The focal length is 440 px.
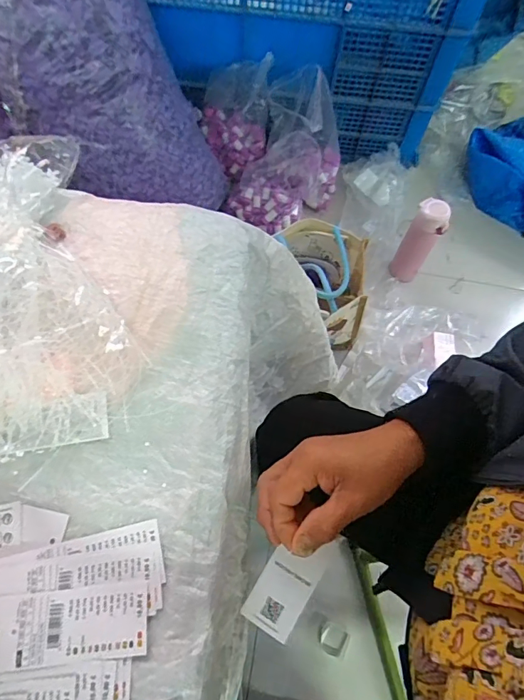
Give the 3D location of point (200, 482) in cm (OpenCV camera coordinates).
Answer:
(-4.8, 10.2, 34.3)

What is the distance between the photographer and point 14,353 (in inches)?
13.25

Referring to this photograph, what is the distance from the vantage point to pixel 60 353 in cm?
34.7

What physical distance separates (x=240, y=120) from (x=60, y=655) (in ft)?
3.37

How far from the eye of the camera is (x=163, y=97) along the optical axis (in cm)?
80.3

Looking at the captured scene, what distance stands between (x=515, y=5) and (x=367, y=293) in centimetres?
74.1

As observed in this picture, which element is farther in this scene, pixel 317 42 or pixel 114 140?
pixel 317 42

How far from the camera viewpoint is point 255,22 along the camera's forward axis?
2.745 feet

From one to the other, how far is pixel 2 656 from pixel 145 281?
0.29 meters

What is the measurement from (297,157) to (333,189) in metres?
0.12

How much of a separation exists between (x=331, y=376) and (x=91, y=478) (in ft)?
1.49

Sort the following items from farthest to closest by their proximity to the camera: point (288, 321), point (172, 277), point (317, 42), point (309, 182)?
point (309, 182)
point (317, 42)
point (288, 321)
point (172, 277)

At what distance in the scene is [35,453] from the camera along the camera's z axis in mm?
344

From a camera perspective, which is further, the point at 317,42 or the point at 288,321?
the point at 317,42

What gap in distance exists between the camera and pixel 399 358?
95.1 cm

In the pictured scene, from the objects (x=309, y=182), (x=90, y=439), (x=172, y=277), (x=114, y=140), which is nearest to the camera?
(x=90, y=439)

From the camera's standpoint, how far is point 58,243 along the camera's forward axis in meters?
0.37

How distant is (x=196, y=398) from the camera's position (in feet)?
1.20

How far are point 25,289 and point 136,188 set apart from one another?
559 mm

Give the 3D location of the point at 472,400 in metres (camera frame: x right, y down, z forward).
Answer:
(0.169, 0.041, 0.356)

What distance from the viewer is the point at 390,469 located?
0.34 m

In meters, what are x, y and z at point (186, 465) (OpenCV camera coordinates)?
(-0.059, 0.091, 0.346)

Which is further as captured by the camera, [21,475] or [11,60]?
[11,60]
